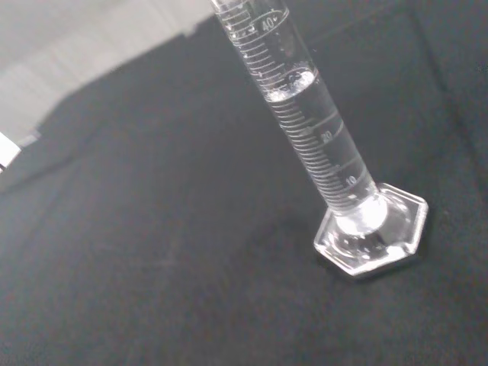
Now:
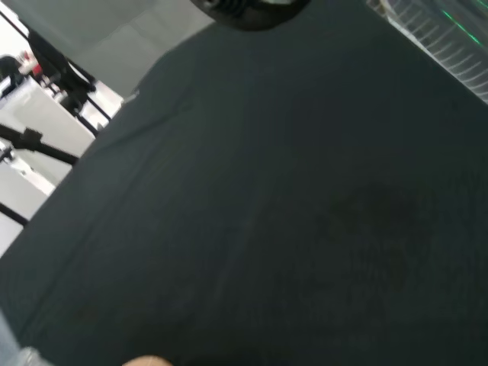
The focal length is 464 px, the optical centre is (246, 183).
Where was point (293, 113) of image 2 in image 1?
[209, 153]
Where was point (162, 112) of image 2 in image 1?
[67, 155]
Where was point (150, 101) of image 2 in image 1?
[53, 144]
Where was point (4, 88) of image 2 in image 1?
out of view
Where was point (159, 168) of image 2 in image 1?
[65, 211]
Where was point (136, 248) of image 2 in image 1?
[40, 297]
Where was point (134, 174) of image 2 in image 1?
[36, 219]
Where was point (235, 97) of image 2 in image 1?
[148, 140]
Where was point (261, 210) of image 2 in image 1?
[180, 248]
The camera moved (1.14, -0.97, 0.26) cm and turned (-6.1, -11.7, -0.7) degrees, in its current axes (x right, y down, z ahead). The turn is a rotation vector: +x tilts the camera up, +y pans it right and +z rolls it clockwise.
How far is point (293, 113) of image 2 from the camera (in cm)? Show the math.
Match in image 1: (209, 153)
Lens distortion: small
Without the rotation = (209, 153) rotated by (6.1, 11.7, 0.7) degrees = (305, 103)
Shift in x = 305 − 293 = 12 px
Pixels from centre = 305 − 246 = 59 px
Depth = (focal length × move right − pixels from centre × move ahead) ÷ shift = (464 × 1.14 − 59 × 0.26) ÷ 12 = (528.96 − 15.34) ÷ 12 = 513.62 ÷ 12 = 42.8 cm
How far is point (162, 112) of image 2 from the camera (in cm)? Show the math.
Match in image 1: (67, 155)
Lens distortion: small
Without the rotation = (67, 155) rotated by (6.1, 11.7, 0.7) degrees = (168, 106)
Shift in x = 168 − 162 = 6 px, too small to triangulate
Depth ≈ 68.7 cm
